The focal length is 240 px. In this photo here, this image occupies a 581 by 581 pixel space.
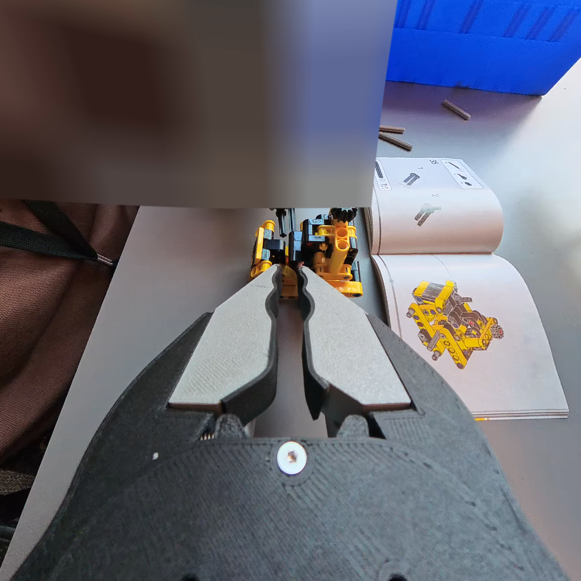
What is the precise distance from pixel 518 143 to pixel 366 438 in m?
0.370

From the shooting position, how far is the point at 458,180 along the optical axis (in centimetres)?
21.4

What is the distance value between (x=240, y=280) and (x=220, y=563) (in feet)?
0.531

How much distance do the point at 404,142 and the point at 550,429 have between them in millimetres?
267

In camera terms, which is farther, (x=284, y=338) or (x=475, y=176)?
(x=475, y=176)

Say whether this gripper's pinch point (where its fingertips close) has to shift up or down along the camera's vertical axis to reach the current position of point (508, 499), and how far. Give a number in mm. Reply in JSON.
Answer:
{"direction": "down", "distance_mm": 55}

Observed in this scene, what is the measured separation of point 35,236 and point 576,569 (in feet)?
1.247

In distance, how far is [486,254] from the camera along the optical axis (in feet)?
0.658

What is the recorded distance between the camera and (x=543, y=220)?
21.9 cm

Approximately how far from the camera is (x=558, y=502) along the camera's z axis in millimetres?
130

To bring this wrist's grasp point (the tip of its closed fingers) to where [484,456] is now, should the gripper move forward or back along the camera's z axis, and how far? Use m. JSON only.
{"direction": "back", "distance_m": 0.099}

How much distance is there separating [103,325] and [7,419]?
92 millimetres

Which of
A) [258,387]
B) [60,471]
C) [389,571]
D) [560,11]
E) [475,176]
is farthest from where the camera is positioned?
[560,11]

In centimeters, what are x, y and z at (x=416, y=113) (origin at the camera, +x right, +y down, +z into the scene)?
(15.0, -21.1, 29.0)

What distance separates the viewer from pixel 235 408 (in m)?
0.065

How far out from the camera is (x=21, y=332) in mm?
172

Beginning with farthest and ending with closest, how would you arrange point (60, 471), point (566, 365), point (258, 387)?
point (566, 365)
point (60, 471)
point (258, 387)

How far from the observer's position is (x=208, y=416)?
0.200 feet

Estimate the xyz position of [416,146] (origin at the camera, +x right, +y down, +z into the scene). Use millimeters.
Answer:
(136, -155, 263)

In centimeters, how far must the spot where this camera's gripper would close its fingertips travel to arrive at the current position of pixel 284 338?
5.0

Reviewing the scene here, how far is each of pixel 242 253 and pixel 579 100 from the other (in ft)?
1.530

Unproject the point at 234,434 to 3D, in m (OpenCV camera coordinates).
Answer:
(-0.013, 0.033, 0.056)

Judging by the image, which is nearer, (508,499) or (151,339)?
(508,499)

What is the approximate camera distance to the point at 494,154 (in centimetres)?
25.9

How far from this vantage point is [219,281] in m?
0.188

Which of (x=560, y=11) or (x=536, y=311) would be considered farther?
(x=560, y=11)

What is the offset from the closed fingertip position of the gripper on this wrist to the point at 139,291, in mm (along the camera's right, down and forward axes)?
(-113, 15, 30)
